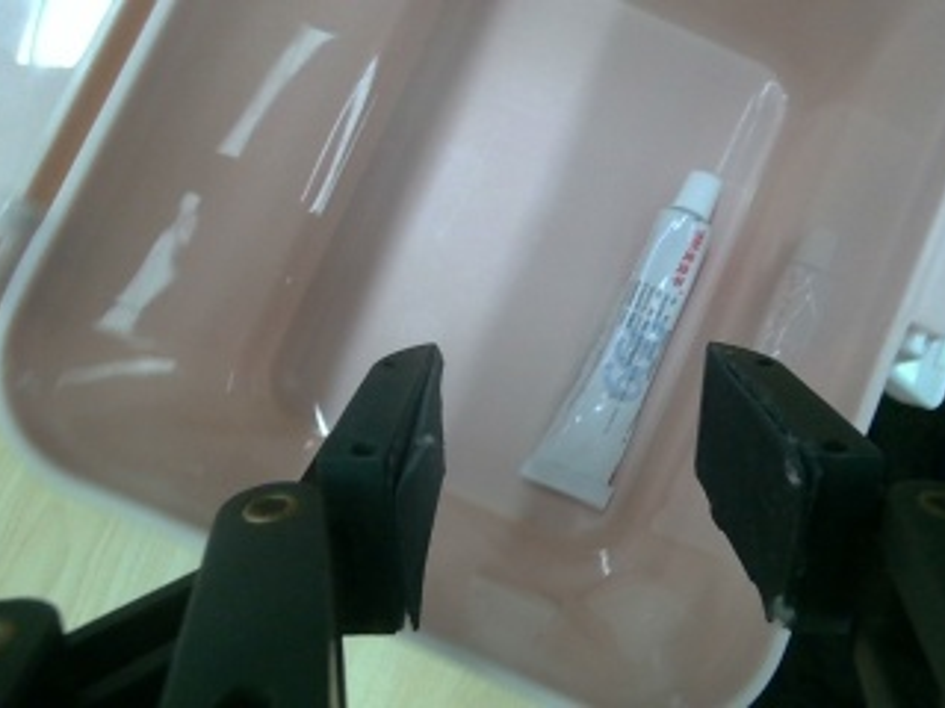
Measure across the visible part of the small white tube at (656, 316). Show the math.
Actual span ≈ 12.5 cm
Endpoints: (562, 491), (714, 211)
Span in pixels = √((714 − 562)² + (491 − 211)²) = 319 px
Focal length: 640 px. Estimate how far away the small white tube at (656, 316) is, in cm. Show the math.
Depth = focal length × actual span ÷ span in pixels = 640 × 12.5 ÷ 319 = 25.1 cm
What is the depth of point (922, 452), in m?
0.309
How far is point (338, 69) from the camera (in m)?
0.219
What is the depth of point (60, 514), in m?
0.237
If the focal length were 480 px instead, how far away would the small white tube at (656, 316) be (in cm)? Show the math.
Depth = focal length × actual span ÷ span in pixels = 480 × 12.5 ÷ 319 = 18.8 cm
